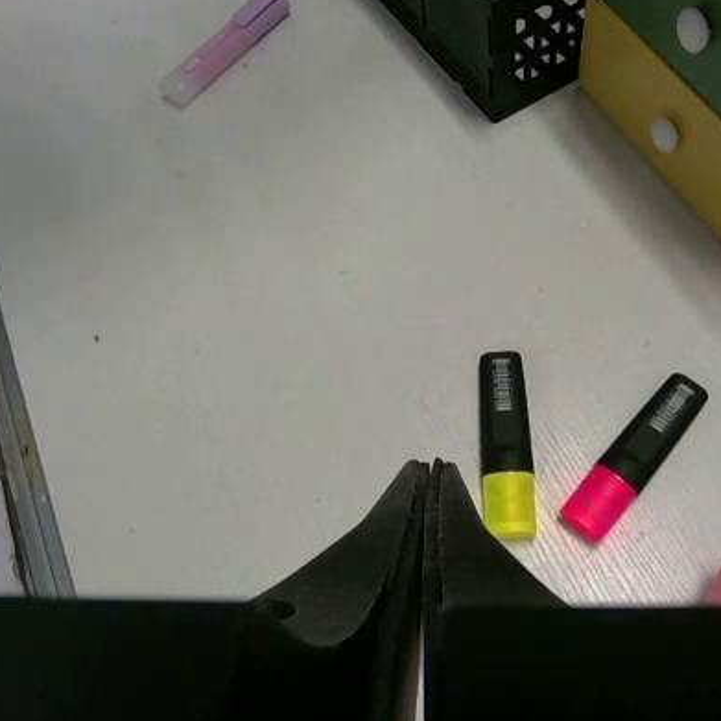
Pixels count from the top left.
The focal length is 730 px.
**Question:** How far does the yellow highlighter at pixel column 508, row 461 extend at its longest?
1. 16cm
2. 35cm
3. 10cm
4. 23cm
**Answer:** 3

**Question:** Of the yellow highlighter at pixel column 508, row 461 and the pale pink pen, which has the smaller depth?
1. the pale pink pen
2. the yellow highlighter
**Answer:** 2

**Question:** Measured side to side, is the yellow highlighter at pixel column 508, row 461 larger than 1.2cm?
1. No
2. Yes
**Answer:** 2

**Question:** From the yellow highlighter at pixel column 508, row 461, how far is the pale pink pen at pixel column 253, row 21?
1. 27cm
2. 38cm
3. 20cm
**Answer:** 2

